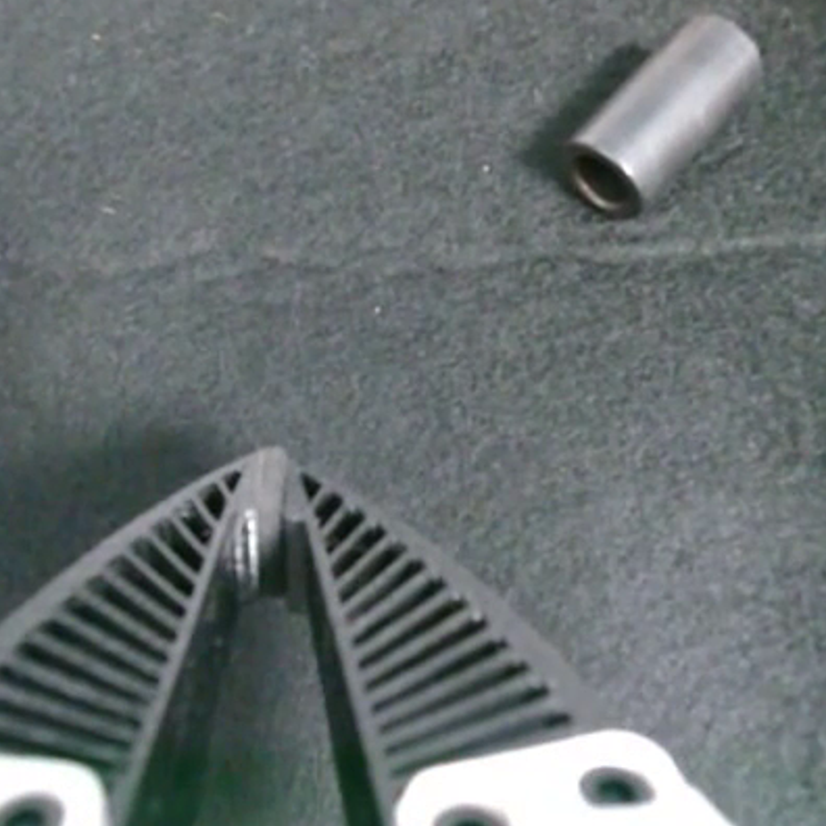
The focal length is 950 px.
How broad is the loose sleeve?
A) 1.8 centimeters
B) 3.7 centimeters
A) 1.8 centimeters
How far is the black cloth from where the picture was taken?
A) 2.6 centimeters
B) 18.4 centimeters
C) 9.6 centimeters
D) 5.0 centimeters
B) 18.4 centimeters
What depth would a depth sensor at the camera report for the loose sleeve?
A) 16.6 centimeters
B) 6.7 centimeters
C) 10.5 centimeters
A) 16.6 centimeters
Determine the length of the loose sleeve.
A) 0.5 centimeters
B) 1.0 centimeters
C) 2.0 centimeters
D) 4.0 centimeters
D) 4.0 centimeters
